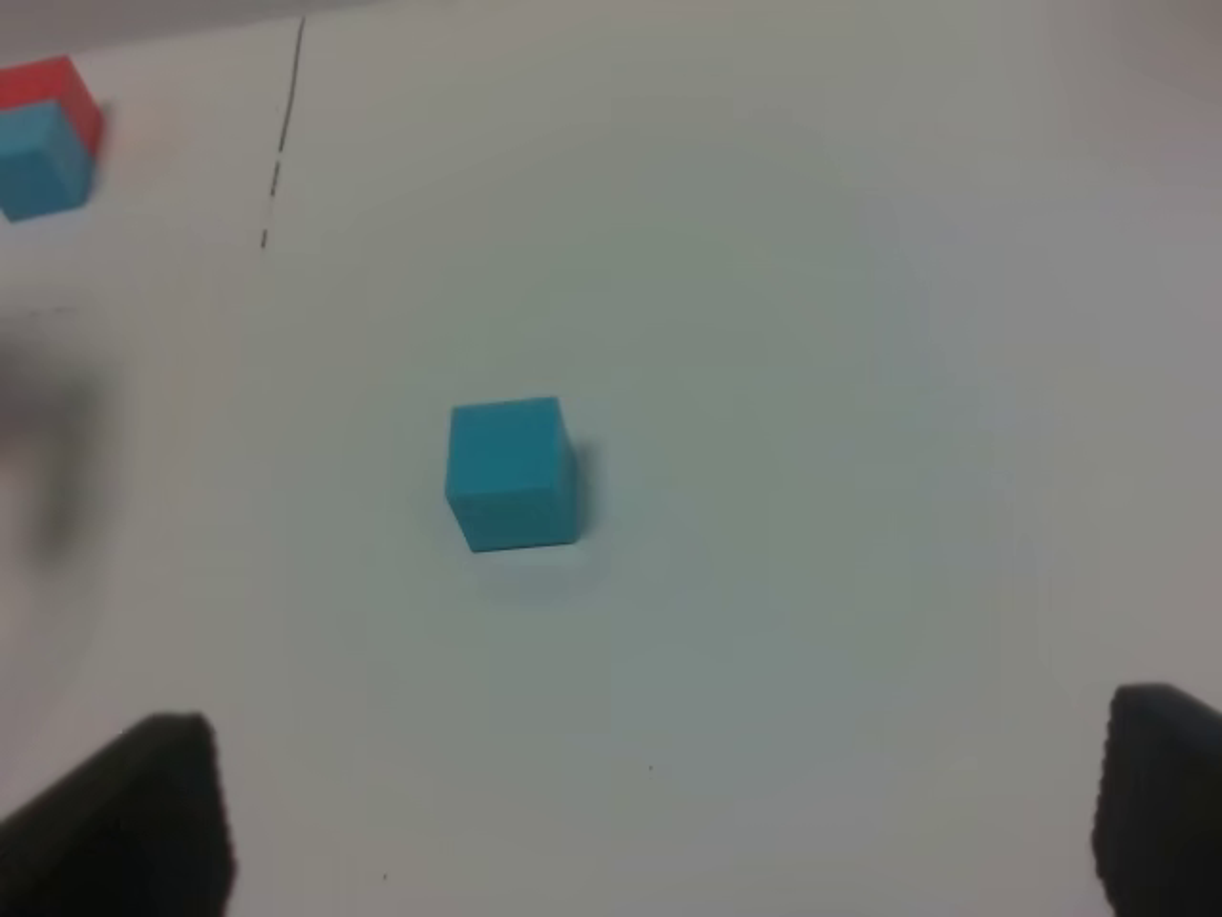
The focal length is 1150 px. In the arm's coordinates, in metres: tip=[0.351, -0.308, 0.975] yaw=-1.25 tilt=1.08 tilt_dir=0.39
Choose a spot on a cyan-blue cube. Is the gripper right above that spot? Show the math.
Cyan-blue cube: at (510, 472)
Spot straight below the gripper: below the picture
Error right in the picture ≈ -0.063 m
Error up in the picture ≈ 0.202 m
Picture right, in the arm's axes = (cos(yaw), sin(yaw)) = (cos(-1.25), sin(-1.25)) = (0.315, -0.949)
Picture up, in the arm's axes = (-sin(yaw), cos(yaw)) = (0.949, 0.315)
Move = error right * picture right + error up * picture up = -0.063 * (0.315, -0.949) + 0.202 * (0.949, 0.315) = (0.172, 0.123) m
Goal = tip + move = (0.351, -0.308) + (0.172, 0.123) = (0.523, -0.185) m
Length of the move = sqrt(0.172^2 + 0.123^2) = 0.211 m
Lined up (within 0.02 m)? 0.211 >= 0.02, so no
